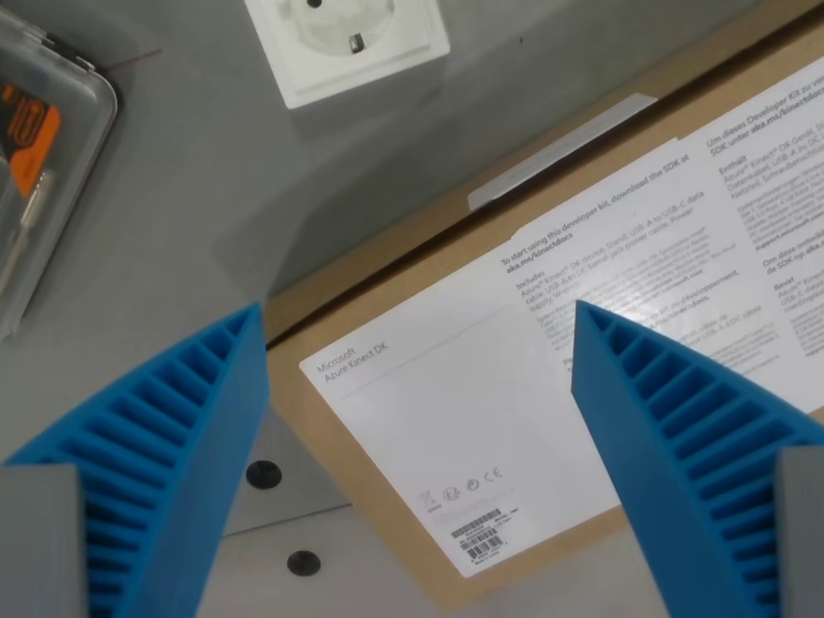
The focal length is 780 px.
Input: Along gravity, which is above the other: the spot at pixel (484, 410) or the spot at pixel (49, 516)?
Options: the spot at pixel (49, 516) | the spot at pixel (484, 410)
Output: the spot at pixel (49, 516)
